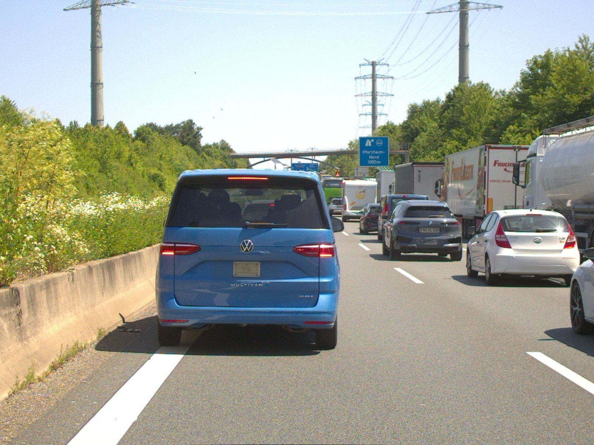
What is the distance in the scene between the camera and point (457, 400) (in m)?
9.98

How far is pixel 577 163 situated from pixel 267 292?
22161 mm

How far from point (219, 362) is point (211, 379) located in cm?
135

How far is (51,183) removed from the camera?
45.0 feet

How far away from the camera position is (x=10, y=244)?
35.0 feet

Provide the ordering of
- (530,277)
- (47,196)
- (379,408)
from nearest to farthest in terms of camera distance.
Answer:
1. (379,408)
2. (47,196)
3. (530,277)

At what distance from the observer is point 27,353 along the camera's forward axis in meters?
10.5

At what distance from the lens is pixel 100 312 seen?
14.4 meters

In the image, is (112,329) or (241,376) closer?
(241,376)

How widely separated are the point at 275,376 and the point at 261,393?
96cm

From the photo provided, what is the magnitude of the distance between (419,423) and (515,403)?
4.30 ft

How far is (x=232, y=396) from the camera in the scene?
33.2ft

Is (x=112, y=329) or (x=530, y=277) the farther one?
(x=530, y=277)

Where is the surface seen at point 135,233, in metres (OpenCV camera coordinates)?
(-2.23, 0.15, 17.56)

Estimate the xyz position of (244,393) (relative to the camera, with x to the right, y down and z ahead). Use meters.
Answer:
(-0.43, 1.37, 10.24)

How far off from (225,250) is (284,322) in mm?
919

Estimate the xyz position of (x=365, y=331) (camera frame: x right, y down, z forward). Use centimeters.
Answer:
(83, 132, 1545)

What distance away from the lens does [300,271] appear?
41.3 feet

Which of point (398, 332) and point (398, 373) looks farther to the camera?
point (398, 332)

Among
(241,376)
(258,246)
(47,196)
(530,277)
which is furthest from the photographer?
(530,277)

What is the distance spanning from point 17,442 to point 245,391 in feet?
9.18

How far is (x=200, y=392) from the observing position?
10.3 meters

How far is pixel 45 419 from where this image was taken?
29.1 ft
